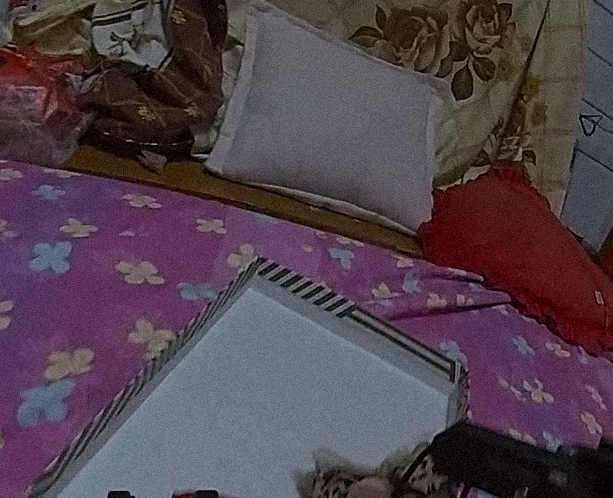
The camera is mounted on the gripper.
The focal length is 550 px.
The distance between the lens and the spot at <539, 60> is 97.6 centimetres.
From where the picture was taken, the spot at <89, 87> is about 79.9 centimetres away.
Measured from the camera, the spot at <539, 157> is 107.1 centimetres away.
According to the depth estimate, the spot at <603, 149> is 124.1 centimetres from the camera.
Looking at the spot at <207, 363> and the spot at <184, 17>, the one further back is the spot at <184, 17>.
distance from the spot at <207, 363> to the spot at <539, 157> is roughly 92.6 centimetres
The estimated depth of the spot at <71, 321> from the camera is 39.7 centimetres.
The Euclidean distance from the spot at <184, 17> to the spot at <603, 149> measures 103.5 centimetres.
